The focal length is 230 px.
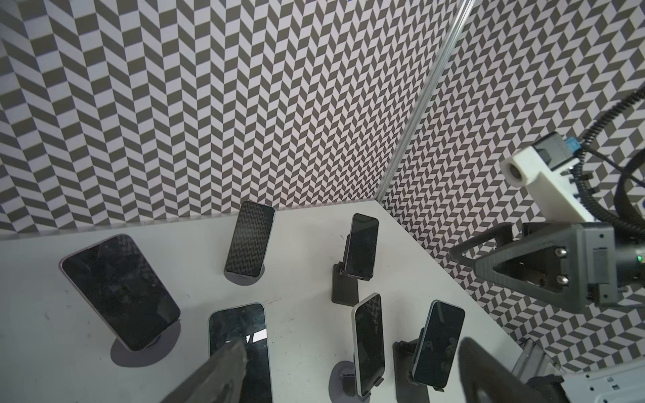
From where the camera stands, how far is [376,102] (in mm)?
725

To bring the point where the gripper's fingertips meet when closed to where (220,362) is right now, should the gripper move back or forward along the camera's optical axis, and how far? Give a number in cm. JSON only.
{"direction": "back", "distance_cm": 1.9}

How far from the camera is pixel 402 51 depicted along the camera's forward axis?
660mm

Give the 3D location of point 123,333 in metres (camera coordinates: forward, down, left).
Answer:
(0.306, 0.151, 0.297)

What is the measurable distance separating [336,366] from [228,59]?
0.61 metres

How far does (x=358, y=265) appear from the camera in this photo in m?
0.55

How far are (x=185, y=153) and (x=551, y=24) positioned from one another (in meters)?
0.92

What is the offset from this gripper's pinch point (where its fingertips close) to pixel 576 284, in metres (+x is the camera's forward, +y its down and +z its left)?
(0.082, 0.001, -0.185)

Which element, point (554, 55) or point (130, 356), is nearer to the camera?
point (130, 356)

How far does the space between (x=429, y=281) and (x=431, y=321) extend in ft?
1.06

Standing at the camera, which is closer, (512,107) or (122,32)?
(122,32)

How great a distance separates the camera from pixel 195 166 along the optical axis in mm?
550

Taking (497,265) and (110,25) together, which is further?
(110,25)

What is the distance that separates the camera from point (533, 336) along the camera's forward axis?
0.66m

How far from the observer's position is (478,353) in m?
0.08

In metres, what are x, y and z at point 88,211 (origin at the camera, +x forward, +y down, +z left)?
(0.484, -0.008, 0.543)

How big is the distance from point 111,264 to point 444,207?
0.86 meters

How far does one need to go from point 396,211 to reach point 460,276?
0.33 meters

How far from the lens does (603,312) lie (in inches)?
21.65

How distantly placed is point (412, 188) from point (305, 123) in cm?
48.9

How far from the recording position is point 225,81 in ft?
1.56

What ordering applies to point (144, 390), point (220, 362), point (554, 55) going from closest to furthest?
point (220, 362) → point (144, 390) → point (554, 55)

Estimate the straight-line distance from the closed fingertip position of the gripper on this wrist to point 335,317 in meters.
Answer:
0.47

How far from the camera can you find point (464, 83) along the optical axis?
0.71 metres

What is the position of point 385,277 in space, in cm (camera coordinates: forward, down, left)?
(68.0, 17.8, -13.3)

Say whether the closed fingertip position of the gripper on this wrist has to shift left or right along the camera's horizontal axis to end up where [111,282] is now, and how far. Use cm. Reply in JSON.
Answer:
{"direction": "left", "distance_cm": 30.5}

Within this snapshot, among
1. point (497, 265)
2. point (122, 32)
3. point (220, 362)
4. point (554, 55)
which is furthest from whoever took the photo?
point (554, 55)
